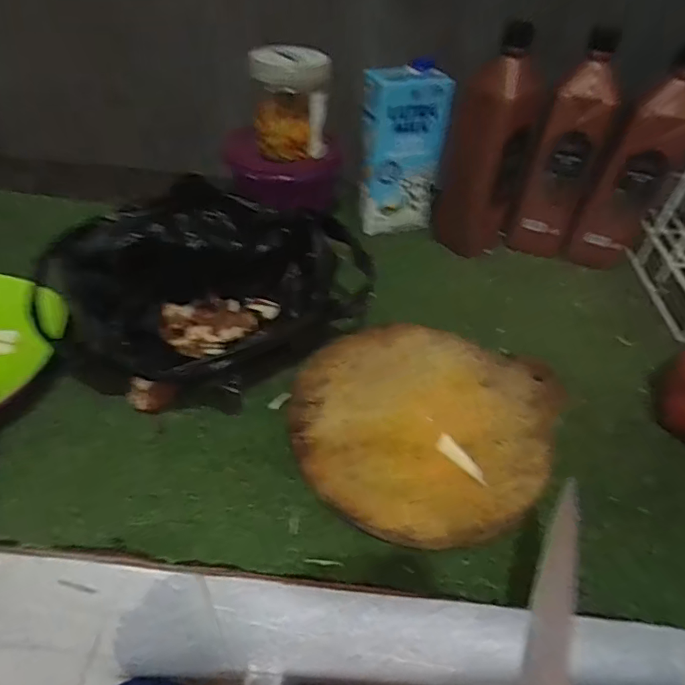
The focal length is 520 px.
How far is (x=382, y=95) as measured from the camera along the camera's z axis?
60.9cm

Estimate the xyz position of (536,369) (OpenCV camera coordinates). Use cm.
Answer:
(19.8, 2.8, 52.9)

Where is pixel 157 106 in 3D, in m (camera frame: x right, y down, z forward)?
(-0.529, -0.673, 1.479)

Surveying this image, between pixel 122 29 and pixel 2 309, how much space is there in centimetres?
116.7

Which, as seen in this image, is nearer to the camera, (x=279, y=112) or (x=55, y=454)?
(x=55, y=454)

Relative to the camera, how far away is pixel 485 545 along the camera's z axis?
40.6cm

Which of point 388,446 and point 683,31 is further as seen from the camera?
point 683,31

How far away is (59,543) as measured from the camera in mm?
396

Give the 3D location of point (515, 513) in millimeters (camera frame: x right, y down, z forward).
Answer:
(140, 139, 419)

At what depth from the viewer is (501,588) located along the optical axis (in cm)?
38.8

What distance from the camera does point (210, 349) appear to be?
0.534 m

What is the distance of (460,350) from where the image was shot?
0.551 metres

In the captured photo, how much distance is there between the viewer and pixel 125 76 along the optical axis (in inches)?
56.83

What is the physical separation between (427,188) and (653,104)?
27.3 centimetres

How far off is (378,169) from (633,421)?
0.418 meters

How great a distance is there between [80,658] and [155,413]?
105.1 centimetres

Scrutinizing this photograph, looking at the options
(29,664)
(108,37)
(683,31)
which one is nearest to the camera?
(683,31)

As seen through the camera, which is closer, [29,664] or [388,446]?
[388,446]

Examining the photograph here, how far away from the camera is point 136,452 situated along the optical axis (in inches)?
18.02

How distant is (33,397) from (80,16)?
4.341ft

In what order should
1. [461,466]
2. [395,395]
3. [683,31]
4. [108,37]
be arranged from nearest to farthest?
[461,466], [395,395], [683,31], [108,37]

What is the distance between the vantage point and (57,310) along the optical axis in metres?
0.471

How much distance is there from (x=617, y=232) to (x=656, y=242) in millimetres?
53
